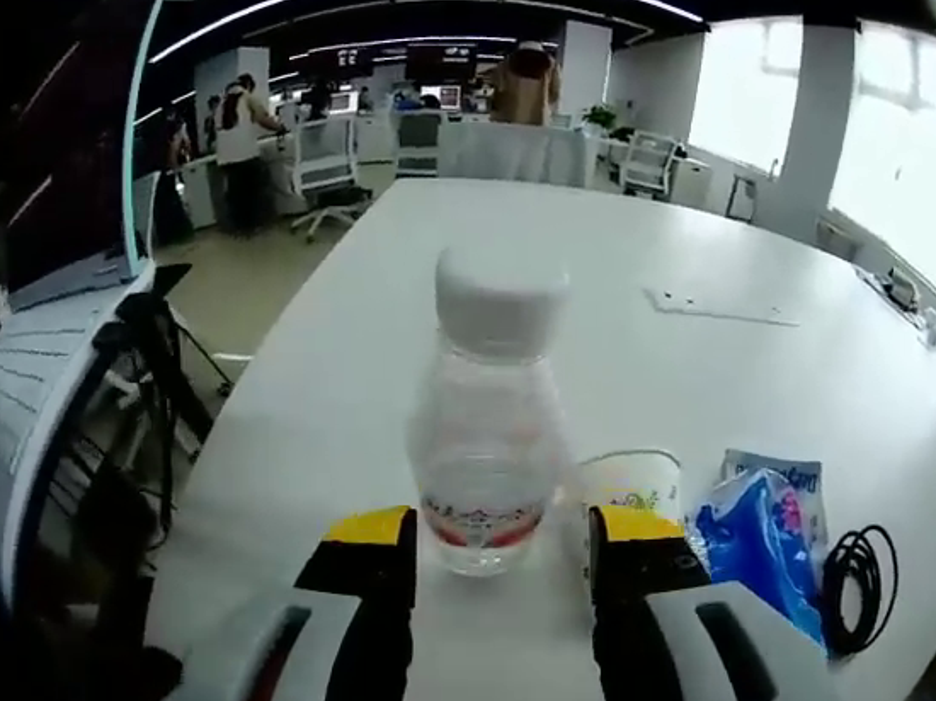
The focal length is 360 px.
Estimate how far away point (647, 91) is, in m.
4.054
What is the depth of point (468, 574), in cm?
16.9
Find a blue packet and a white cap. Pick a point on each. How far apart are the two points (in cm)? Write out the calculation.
Blue packet: at (749, 518), depth ≈ 16.6 cm
White cap: at (499, 291), depth ≈ 7.4 cm
Gap across the image ≈ 19.1 cm
Depth gap = 16.6 - 7.4 = 9.2 cm
Distance = √(gap across the image² + depth gap²) = √(19.1² + 9.2²) = 21.2 cm
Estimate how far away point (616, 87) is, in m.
4.519
